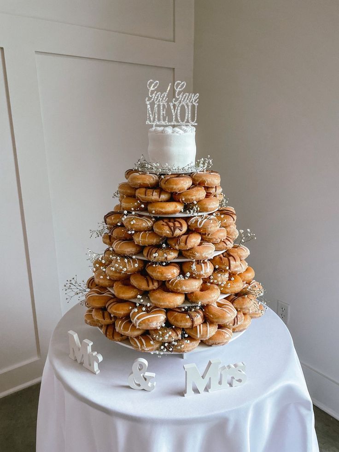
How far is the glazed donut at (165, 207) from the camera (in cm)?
109.0
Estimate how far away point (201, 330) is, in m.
1.071
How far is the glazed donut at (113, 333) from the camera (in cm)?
114.7
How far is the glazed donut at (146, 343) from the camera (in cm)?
108.4
